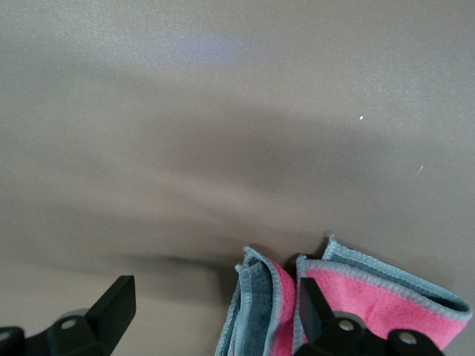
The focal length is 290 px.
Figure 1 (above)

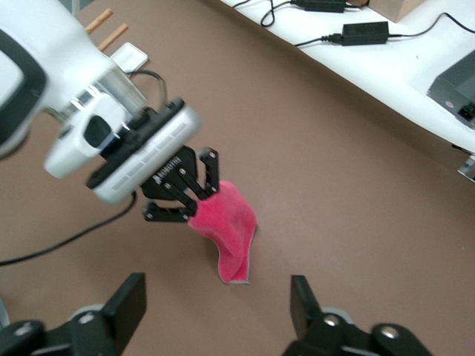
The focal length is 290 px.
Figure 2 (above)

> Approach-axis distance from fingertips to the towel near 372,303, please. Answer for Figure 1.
0.8 inches
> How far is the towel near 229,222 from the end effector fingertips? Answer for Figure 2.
11.0 inches
